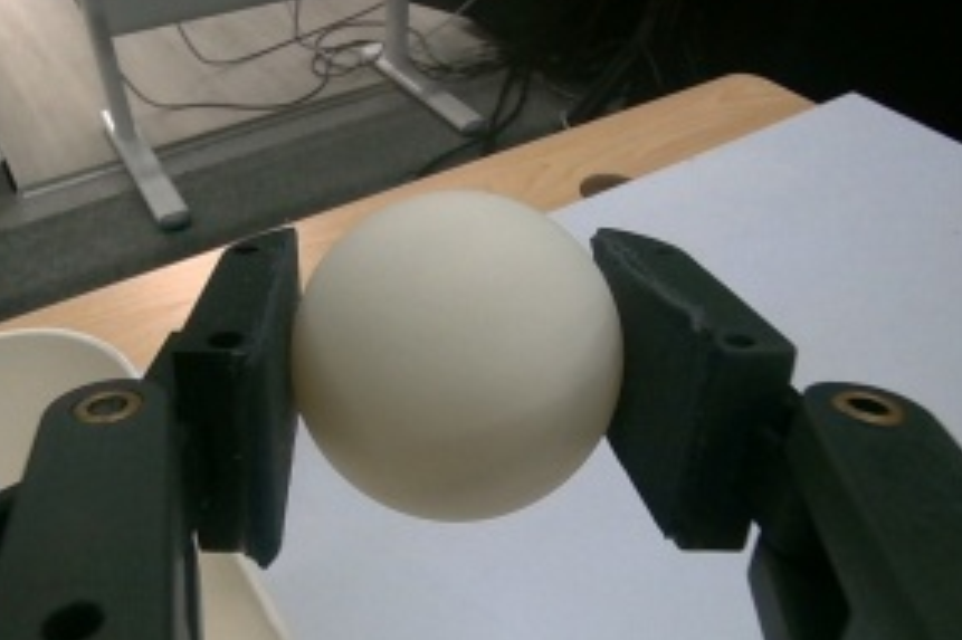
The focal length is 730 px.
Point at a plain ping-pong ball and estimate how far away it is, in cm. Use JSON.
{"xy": [454, 343], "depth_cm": 9.3}
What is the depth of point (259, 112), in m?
2.01
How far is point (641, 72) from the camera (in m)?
1.61
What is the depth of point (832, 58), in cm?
132.5
